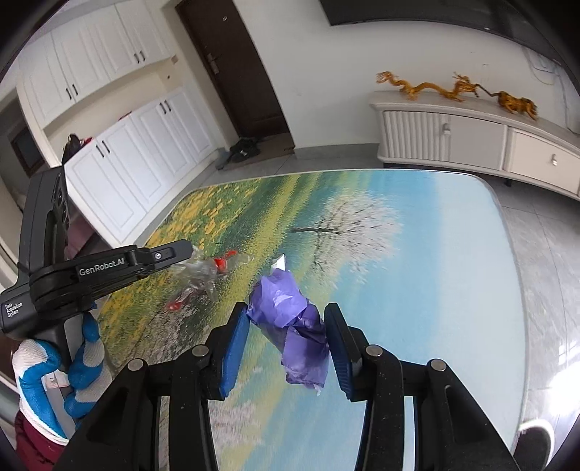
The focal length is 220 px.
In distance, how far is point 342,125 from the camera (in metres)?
1.127

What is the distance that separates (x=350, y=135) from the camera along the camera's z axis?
1.159m

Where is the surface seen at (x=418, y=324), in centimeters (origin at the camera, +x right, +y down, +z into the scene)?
(10.0, 5.4, 14.2)

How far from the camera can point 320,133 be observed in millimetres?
1240

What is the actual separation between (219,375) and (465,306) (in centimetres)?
17.9

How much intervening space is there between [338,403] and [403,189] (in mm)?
243

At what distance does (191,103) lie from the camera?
5.592 ft

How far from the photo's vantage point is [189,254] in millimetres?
191

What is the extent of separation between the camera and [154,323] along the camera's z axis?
0.237 m

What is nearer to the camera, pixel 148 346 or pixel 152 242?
pixel 148 346

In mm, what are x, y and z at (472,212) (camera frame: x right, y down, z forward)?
(208, -45, 181)

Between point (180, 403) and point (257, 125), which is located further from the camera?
point (257, 125)

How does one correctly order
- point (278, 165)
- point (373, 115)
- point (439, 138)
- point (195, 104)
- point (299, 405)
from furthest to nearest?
point (195, 104), point (278, 165), point (373, 115), point (439, 138), point (299, 405)

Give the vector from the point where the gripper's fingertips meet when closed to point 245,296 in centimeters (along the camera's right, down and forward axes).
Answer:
(-4.3, 0.8, 9.0)

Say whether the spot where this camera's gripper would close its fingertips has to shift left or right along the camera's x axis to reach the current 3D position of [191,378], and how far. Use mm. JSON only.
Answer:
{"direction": "left", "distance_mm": 33}

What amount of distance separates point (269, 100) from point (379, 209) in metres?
2.048

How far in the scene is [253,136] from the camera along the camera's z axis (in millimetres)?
2149

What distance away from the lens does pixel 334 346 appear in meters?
0.093

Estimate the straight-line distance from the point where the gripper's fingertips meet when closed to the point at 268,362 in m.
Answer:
0.066

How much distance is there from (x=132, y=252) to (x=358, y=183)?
0.269m

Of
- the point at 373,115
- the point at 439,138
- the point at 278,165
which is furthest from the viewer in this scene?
the point at 278,165

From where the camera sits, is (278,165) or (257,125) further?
(257,125)

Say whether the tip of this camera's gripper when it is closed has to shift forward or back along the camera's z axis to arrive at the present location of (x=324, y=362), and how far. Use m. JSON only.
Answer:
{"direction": "back", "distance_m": 0.024}

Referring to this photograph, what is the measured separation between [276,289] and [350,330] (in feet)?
0.141

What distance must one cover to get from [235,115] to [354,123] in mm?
1497

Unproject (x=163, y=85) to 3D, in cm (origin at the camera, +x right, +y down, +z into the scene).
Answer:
(-129.4, -175.9, 158.2)

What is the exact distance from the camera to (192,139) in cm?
184.7
